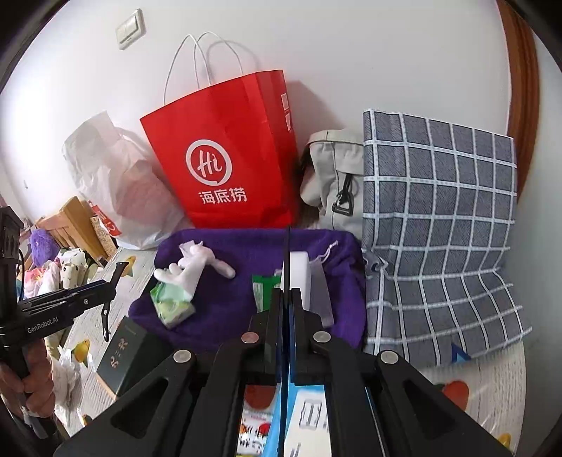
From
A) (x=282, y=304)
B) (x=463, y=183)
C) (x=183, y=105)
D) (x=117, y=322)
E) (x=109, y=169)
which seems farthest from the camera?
(x=117, y=322)

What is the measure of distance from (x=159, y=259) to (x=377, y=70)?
516mm

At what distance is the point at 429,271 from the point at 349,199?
157 millimetres

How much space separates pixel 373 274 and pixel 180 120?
352 mm

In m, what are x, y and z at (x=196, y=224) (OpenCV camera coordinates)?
(-0.190, -0.032, 0.435)

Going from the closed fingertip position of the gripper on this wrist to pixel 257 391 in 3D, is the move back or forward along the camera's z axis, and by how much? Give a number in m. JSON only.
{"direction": "forward", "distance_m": 0.084}

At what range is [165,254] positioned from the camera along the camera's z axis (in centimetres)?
36.6

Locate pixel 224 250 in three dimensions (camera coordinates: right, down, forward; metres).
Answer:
(-0.110, 0.020, 0.381)

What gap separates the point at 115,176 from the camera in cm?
30.0

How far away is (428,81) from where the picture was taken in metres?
0.24

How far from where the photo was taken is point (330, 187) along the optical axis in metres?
0.33

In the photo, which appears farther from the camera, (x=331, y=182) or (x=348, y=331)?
(x=331, y=182)

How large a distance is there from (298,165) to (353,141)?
0.448 feet

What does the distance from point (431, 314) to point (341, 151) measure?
9.83 inches

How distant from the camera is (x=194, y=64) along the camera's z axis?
0.29m

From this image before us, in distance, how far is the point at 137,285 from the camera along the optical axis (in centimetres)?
37.0

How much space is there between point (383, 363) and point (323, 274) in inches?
9.29

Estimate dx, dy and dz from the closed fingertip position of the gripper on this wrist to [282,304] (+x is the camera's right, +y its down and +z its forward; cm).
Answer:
(-0.3, -0.4, -2.5)

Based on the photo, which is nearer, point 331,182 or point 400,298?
point 400,298

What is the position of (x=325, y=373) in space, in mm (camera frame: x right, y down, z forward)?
(14, 47, 64)

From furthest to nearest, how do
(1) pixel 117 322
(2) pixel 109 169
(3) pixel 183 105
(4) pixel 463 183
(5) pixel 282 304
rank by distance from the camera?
1. (1) pixel 117 322
2. (2) pixel 109 169
3. (3) pixel 183 105
4. (4) pixel 463 183
5. (5) pixel 282 304

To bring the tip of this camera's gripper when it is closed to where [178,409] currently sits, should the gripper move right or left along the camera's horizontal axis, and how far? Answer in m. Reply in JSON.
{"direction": "left", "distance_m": 0.032}

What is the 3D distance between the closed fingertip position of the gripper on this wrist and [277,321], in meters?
0.04

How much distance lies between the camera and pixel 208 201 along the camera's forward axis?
14.88 inches

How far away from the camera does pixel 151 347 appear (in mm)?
220

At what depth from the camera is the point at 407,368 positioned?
2.20 inches

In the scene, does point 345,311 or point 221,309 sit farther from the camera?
point 221,309
